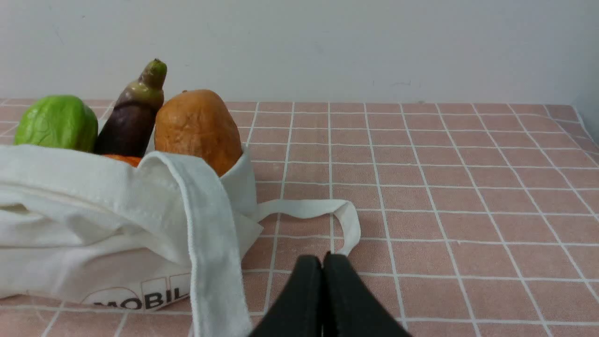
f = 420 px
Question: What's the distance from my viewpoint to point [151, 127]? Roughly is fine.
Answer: 0.33 m

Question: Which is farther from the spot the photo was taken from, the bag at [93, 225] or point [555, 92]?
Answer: point [555, 92]

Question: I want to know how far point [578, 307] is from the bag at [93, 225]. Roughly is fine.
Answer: 0.33 m

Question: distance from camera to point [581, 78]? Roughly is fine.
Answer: 0.57 m

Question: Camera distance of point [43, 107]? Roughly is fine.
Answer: 0.29 m

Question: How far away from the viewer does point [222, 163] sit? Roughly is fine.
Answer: 0.31 m

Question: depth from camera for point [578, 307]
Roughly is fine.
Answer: 0.31 m

